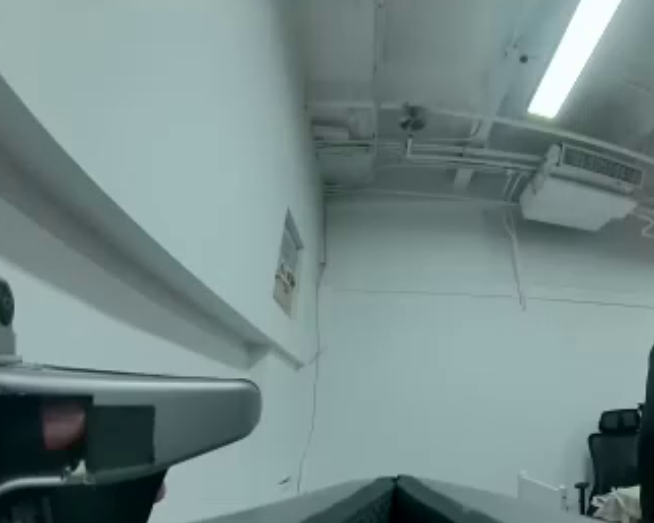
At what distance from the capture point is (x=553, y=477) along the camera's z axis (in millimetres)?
1493

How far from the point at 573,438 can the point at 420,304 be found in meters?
1.62

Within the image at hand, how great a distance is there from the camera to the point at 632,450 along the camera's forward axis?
117.6cm

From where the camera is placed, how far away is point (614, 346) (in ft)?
6.10

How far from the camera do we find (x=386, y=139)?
2.23 meters

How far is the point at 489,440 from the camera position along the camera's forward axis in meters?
1.72

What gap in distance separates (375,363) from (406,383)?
26.6cm

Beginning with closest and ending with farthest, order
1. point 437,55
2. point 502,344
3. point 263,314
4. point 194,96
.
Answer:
1. point 194,96
2. point 263,314
3. point 437,55
4. point 502,344

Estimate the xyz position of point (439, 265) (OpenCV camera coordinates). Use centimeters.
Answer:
(88.9, 1.3, 239.4)

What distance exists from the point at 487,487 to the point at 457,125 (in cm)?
265.5

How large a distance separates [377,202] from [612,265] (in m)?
2.33

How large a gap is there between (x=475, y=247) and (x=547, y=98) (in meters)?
1.31

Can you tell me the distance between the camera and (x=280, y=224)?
161.9 centimetres

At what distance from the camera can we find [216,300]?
105.7 cm

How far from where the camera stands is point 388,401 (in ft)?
6.45

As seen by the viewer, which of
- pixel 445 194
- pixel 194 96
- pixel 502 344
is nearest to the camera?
pixel 194 96

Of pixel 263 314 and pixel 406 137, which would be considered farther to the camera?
pixel 406 137

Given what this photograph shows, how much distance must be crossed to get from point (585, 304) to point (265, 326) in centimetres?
257.0

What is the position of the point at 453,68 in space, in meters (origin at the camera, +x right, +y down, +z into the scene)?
(0.725, -1.261, 1.778)

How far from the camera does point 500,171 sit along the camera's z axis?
90.19 inches

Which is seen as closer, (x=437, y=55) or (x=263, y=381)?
(x=263, y=381)

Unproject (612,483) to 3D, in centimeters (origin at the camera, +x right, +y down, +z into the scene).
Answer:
(181.1, 137.6, 112.0)

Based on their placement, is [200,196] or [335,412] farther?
[335,412]
